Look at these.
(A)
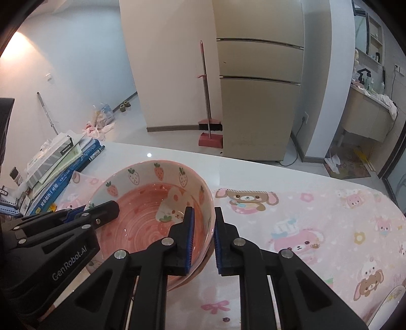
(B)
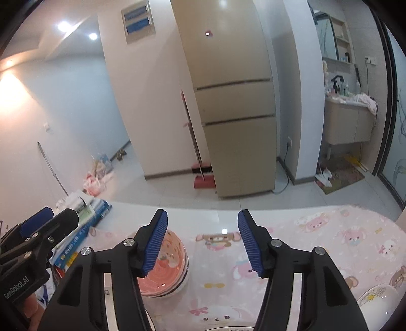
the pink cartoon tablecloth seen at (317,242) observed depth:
23 cm.
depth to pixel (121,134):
313 cm.
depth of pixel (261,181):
125 cm.
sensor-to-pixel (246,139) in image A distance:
111 cm.
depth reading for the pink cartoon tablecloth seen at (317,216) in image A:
18 cm.
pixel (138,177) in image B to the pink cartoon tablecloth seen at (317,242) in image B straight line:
218 cm.
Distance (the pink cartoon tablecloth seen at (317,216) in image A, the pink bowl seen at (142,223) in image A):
24 cm.
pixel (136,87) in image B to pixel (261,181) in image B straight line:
150 cm.
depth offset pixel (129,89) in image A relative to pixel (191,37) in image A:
185 cm.
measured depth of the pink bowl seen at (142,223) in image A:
15 cm.
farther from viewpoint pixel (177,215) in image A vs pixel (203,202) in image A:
Pixel (177,215) in image A.
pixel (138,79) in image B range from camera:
127 cm.
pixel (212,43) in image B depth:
70 cm.
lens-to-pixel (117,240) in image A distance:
12 cm.
